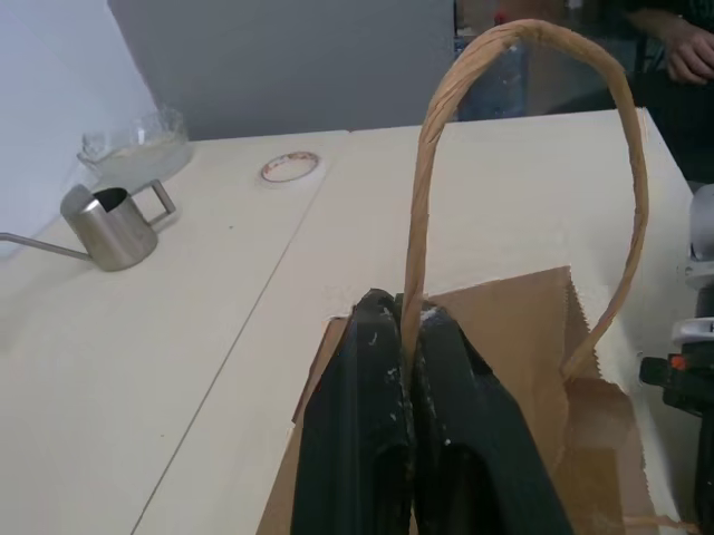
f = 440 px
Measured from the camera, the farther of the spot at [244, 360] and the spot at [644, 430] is the spot at [244, 360].
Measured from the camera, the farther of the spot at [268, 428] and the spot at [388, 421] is the spot at [268, 428].
